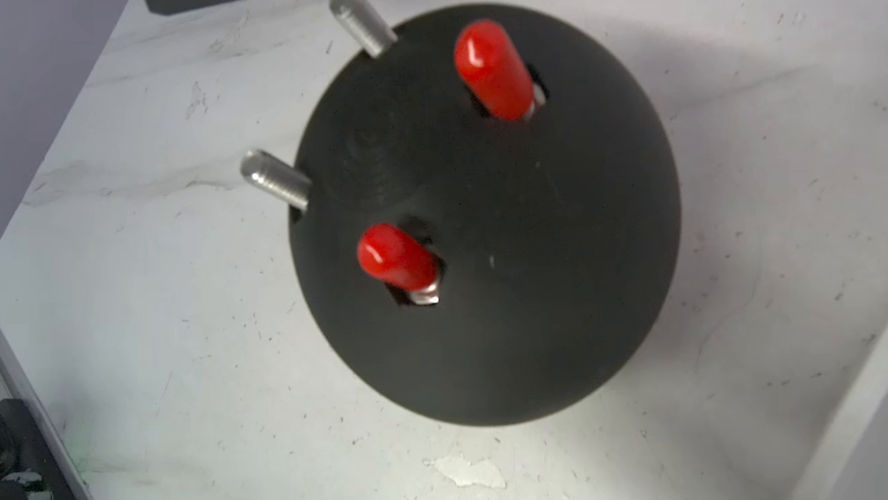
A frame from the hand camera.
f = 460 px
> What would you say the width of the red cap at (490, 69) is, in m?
roughly 0.011 metres
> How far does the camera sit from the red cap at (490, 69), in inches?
roughly 3.3 inches
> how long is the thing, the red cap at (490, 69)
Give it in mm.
roughly 19 millimetres
